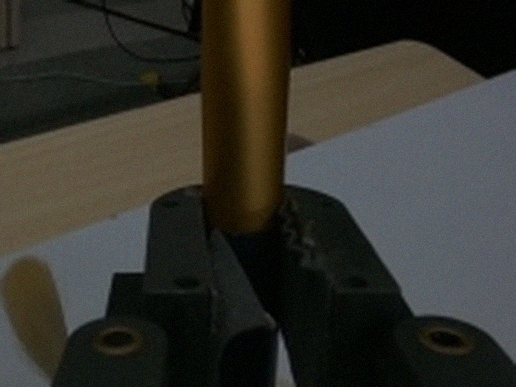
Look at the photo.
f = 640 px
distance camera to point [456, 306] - 32.7 cm.
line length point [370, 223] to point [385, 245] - 1.6 cm.
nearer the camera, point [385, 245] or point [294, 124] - Point [385, 245].
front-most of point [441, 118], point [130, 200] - Point [130, 200].
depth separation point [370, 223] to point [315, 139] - 7.8 cm.
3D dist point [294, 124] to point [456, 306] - 17.3 cm.
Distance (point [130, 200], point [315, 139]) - 14.4 cm.
